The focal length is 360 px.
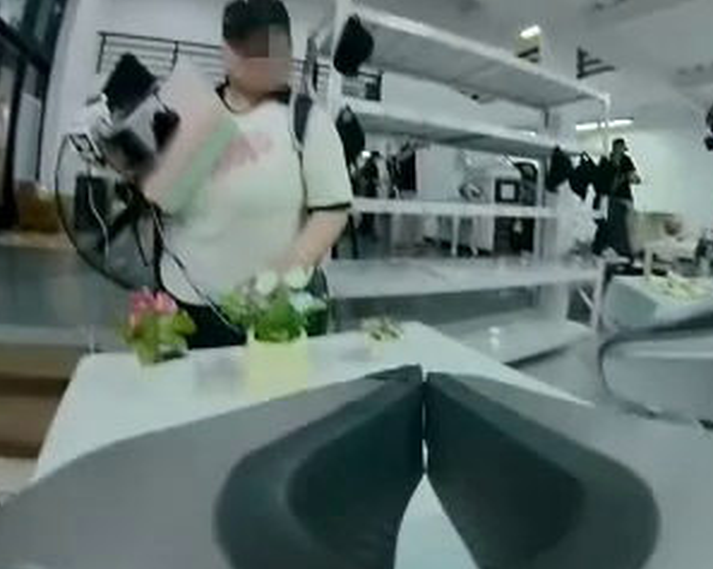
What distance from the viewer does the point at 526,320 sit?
2.556 m

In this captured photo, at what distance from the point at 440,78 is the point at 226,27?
1.756 meters

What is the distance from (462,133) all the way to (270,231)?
1344mm

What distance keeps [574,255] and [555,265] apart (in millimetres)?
445

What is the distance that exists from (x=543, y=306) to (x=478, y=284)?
1255 mm

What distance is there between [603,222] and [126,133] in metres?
2.548

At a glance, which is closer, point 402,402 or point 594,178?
point 402,402

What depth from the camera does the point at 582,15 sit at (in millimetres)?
2247

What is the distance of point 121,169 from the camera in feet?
2.234

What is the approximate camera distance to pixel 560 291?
2615mm

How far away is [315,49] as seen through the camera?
1735 millimetres

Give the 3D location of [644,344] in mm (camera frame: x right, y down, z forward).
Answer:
(114, 30, 121)

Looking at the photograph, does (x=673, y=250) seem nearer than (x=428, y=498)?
No

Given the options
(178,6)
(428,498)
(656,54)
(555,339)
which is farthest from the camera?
(178,6)

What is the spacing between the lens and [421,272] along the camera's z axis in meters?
1.947

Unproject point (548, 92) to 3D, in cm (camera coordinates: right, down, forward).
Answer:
(126.7, -125.3, 195.4)

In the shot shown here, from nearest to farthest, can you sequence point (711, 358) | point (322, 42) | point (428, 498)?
point (711, 358)
point (428, 498)
point (322, 42)

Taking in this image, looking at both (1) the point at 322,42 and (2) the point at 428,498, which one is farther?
(1) the point at 322,42

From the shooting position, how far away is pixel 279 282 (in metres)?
0.559

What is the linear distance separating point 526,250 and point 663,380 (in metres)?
3.139

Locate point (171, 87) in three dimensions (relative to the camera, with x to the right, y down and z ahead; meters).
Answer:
(-0.404, -0.390, 0.664)

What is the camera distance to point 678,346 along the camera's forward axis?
108 mm

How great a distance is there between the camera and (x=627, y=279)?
65.64 inches
